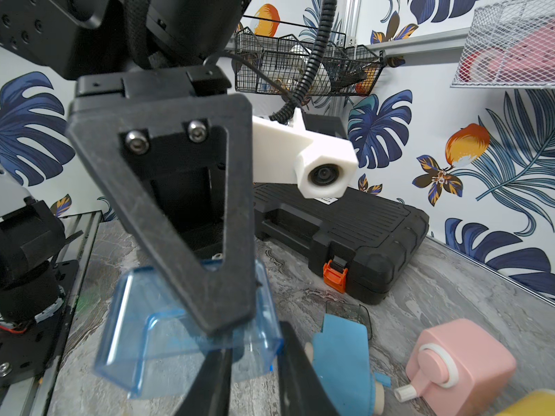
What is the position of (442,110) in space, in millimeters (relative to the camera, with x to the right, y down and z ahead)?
(380, -213, 577)

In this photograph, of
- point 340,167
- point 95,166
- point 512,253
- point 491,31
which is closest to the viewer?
point 95,166

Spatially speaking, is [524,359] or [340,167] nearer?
[340,167]

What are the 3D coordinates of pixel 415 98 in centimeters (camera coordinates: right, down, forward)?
(34.5, -25.9, 62.0)

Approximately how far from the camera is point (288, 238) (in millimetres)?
467

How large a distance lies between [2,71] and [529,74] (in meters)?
0.885

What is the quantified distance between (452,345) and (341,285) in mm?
157

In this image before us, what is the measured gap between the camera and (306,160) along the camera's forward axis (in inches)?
4.86

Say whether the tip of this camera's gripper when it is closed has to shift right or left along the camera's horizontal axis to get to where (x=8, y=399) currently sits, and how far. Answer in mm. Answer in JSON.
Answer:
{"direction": "left", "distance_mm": 273}

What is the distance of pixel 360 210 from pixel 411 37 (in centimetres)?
41.4

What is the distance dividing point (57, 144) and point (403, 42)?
33.05 inches

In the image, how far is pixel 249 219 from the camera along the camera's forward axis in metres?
0.085

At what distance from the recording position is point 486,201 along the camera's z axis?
0.542 meters

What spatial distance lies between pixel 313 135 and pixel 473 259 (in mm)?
638

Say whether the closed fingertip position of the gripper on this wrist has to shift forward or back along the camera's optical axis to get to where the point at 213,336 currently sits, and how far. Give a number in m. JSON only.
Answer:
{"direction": "back", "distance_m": 0.025}

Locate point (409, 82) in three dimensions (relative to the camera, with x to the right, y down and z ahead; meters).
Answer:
(0.333, -0.300, 0.625)

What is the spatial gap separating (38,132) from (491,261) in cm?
101.4

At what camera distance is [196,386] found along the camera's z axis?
62mm

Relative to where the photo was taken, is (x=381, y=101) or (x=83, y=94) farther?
(x=381, y=101)

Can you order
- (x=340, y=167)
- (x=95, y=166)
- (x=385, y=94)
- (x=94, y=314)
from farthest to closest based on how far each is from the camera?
(x=385, y=94) → (x=94, y=314) → (x=340, y=167) → (x=95, y=166)

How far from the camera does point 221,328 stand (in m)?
0.071

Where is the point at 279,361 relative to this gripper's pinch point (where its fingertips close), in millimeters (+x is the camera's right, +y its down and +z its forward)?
(8, 2, -11)

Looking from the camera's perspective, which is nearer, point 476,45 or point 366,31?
point 476,45

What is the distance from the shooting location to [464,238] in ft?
1.926

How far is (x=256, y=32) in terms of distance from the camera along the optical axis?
645 mm

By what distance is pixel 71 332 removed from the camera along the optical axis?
29.0 cm

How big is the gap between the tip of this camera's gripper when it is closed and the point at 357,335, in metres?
0.220
